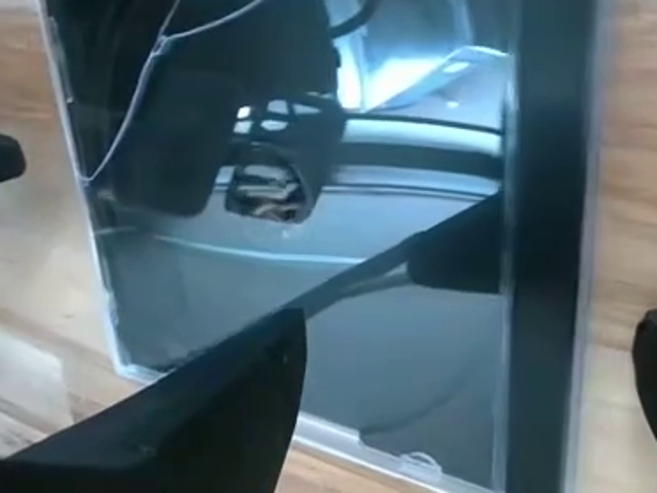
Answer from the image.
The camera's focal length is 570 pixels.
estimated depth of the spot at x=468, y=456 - 123 millimeters.
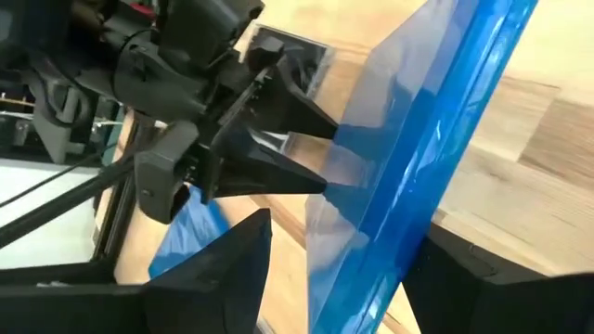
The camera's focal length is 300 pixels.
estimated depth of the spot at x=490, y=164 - 174 millimeters.
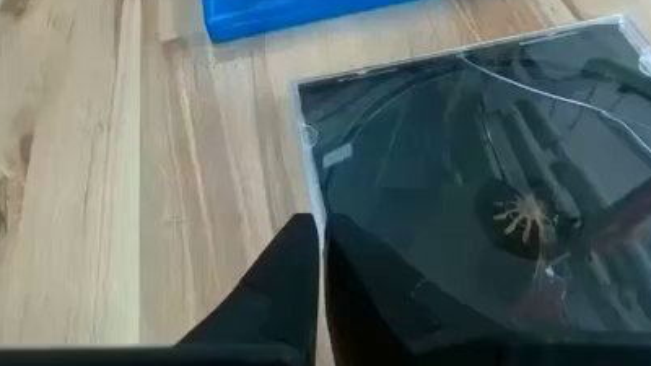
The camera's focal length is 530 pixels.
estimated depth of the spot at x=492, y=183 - 171 millimeters.
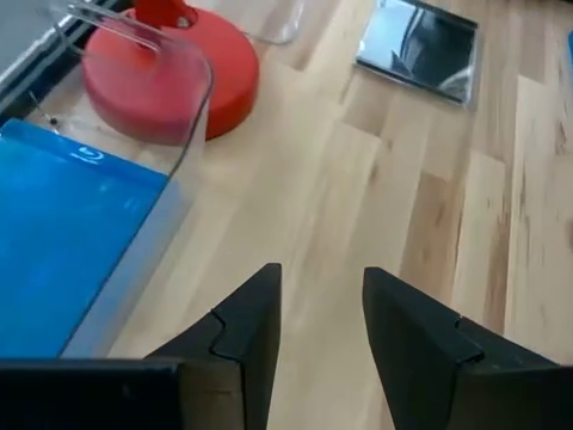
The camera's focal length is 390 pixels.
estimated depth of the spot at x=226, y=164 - 323 millimeters.
